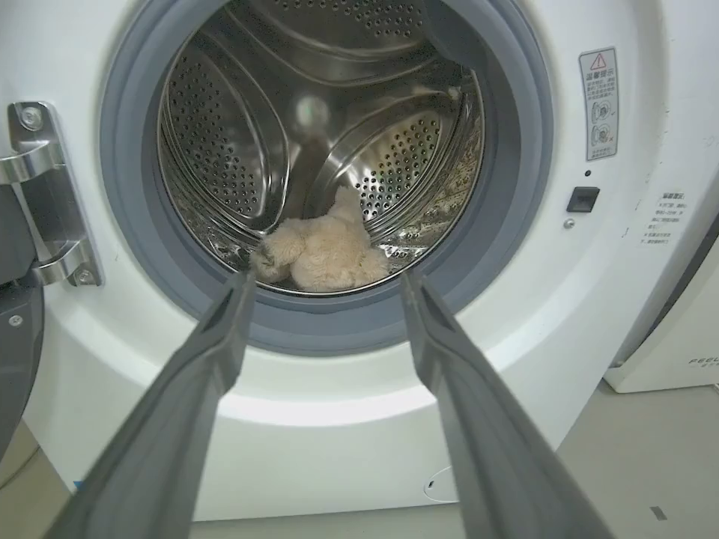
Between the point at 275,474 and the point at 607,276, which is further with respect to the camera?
the point at 275,474

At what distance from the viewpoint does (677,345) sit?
0.69 m

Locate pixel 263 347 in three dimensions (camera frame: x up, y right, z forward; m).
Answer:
(-0.076, -0.094, 0.353)

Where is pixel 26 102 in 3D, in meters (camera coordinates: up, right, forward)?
(0.109, -0.216, 0.215)

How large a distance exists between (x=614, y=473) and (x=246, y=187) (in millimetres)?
803

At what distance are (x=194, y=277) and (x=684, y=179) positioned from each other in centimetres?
41.4

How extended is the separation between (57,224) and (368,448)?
380 millimetres

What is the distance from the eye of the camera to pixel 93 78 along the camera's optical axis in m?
0.22

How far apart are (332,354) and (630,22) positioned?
35.2 centimetres

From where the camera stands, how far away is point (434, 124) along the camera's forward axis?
2.112ft

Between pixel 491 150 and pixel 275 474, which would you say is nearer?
pixel 491 150

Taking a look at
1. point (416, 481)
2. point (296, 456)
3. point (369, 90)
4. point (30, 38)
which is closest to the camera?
point (30, 38)

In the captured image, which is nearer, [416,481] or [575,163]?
[575,163]

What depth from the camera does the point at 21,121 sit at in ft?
0.71

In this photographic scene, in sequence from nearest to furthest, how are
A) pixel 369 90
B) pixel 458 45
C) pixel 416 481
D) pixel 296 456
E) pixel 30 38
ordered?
pixel 30 38 → pixel 458 45 → pixel 296 456 → pixel 416 481 → pixel 369 90

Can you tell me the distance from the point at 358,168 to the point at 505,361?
417mm

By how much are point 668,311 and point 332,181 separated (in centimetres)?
63.5

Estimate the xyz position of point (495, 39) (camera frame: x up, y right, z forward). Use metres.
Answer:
(0.150, 0.088, 0.239)

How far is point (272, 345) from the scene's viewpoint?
1.160 feet

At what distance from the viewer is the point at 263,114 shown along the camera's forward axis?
0.60m

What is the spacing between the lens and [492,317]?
0.38 m

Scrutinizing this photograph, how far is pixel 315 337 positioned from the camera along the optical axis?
0.36m

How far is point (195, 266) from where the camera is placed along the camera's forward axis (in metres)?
0.34
